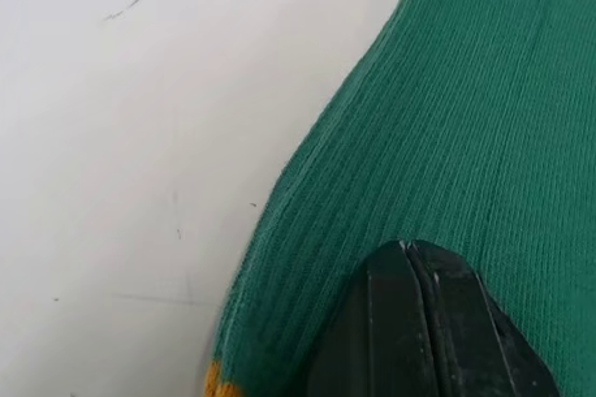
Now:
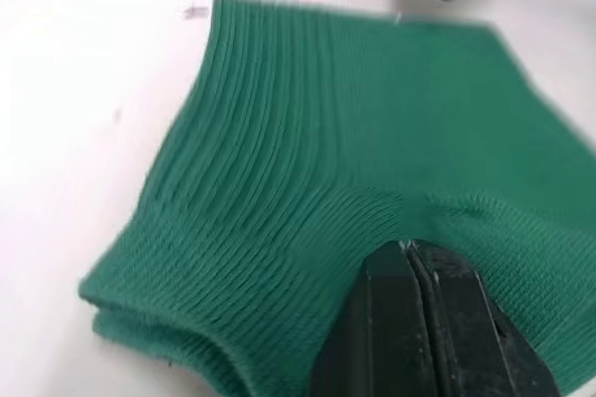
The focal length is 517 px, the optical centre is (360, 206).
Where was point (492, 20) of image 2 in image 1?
out of view
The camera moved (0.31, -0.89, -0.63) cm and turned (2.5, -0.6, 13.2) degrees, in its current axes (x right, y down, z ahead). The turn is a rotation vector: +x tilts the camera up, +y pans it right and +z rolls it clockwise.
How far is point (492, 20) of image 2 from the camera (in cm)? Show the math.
Same point in image 1: out of view, so can't triangulate
Depth by eye ~ 16.3 cm
